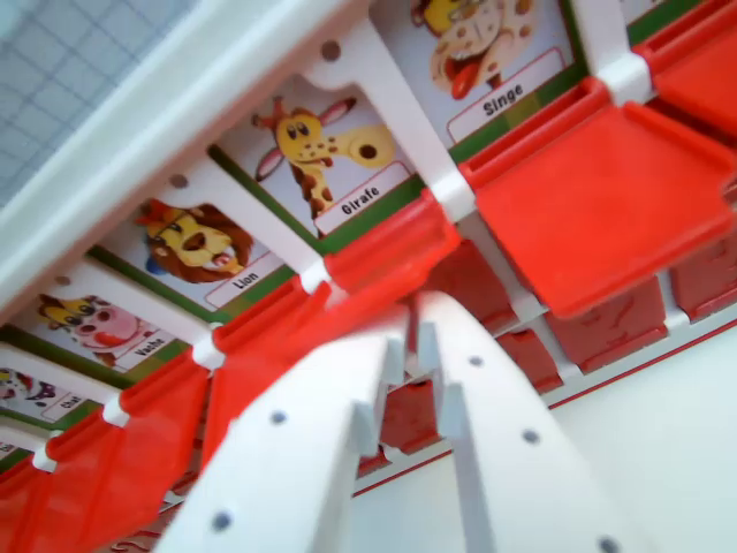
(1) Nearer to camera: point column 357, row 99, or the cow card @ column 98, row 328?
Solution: That would be point column 357, row 99.
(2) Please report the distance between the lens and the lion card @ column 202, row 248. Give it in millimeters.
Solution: About 79 millimeters.
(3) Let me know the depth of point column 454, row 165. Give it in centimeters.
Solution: Around 7.1 centimeters.
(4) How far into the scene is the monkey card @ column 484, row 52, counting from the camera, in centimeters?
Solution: About 6.4 centimeters from the camera.
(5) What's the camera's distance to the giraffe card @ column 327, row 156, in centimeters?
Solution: 7.1 centimeters, roughly.
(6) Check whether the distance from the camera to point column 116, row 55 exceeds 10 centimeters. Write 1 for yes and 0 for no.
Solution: 0
